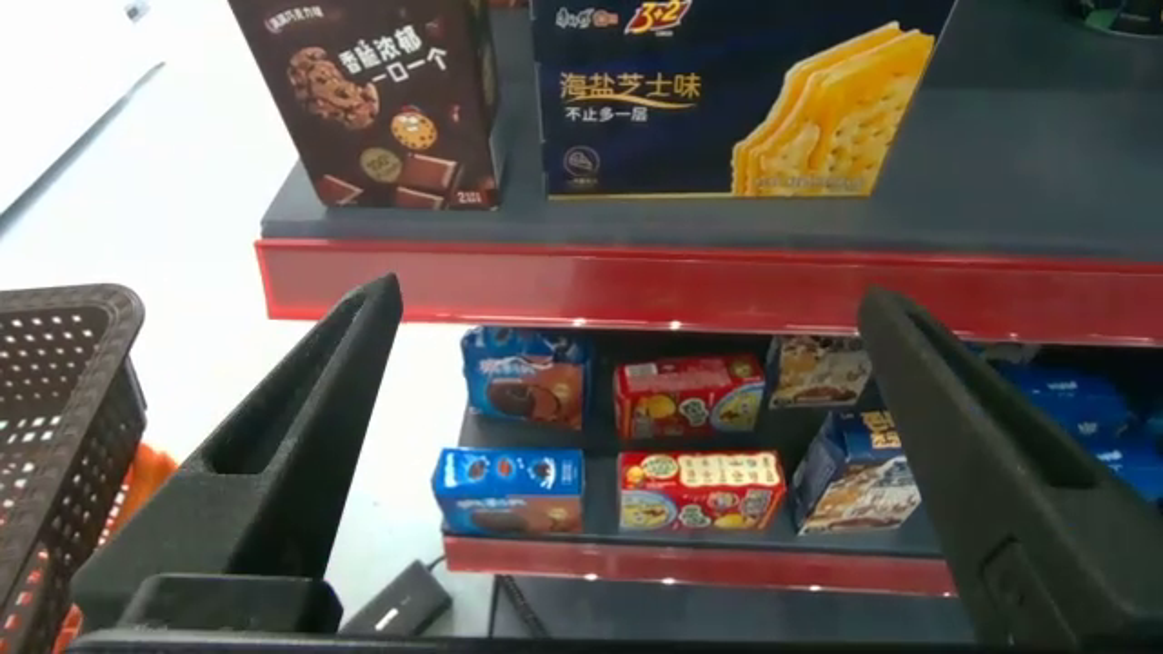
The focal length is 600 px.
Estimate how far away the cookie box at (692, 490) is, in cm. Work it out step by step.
True size ≈ 14.4 cm
Opposite edges: (620, 490), (784, 490)
Size in pixels = 784 - 620 = 164 px
Distance from the camera = focal length * true size / size in pixels = 600 * 14.4 / 164 = 52.7 cm
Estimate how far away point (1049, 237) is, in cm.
26.8
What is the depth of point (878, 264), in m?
0.27
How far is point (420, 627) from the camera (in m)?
0.92
